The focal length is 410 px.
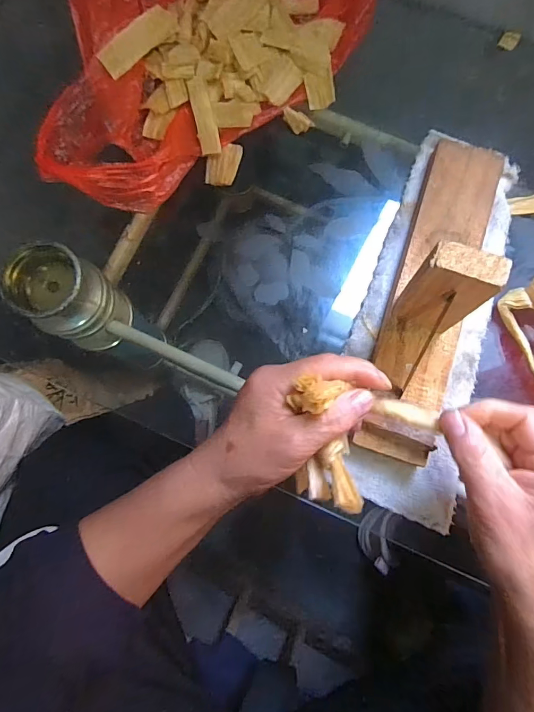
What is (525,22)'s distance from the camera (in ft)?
1.293

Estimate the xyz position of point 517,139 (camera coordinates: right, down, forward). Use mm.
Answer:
(312, -270, 505)

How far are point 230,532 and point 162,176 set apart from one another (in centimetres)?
62.2

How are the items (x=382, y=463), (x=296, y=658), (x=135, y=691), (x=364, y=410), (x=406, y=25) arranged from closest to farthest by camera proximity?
(x=364, y=410)
(x=382, y=463)
(x=135, y=691)
(x=406, y=25)
(x=296, y=658)

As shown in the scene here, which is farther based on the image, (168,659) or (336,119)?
(336,119)

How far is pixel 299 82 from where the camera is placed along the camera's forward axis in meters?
0.393

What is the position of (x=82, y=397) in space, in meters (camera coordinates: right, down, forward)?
(-0.244, 0.055, 0.555)

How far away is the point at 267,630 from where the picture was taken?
71.4cm

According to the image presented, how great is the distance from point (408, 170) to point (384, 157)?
0.085ft

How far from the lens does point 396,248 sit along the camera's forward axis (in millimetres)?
362

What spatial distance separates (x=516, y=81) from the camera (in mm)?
451

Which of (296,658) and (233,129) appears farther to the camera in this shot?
(296,658)

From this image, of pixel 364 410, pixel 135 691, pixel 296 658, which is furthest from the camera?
pixel 296 658

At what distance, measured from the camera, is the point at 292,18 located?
40.1 centimetres

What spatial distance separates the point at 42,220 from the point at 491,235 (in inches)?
21.04

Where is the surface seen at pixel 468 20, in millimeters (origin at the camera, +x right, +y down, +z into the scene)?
(209, -347, 419)

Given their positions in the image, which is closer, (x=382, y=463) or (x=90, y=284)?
(x=382, y=463)

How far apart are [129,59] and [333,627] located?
2.813ft

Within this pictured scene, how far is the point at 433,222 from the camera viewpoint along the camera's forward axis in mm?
346

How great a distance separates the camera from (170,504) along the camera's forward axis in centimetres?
27.8

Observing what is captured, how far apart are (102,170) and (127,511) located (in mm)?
262

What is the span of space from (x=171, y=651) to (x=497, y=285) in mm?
431

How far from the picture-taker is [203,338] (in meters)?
0.769
